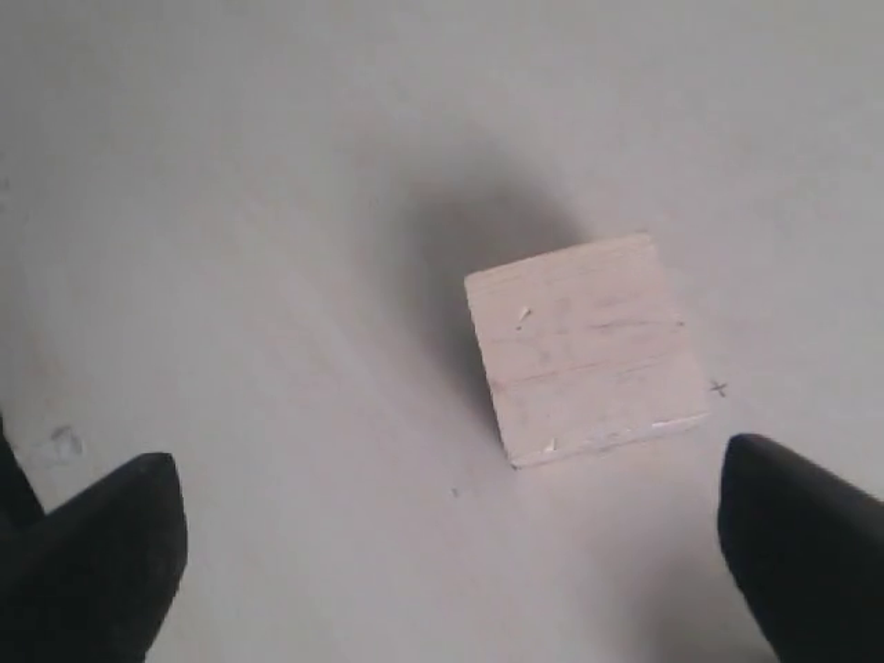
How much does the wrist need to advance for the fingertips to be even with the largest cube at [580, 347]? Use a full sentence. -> Along the gripper's pointing direction, the largest cube at [580, 347] lies ahead of the fingertips by 148 millimetres.
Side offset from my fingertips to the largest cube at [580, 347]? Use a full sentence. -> Relative to the jaws, the side-to-side position of the largest cube at [580, 347] is 57 millimetres to the right.
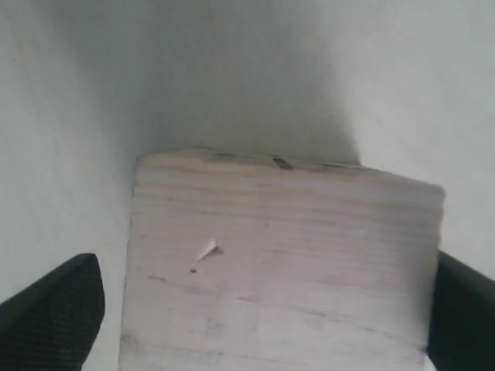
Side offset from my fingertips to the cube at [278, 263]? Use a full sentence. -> Relative to the jaws, the side-to-side position of the cube at [278, 263] is 6 millimetres to the right.
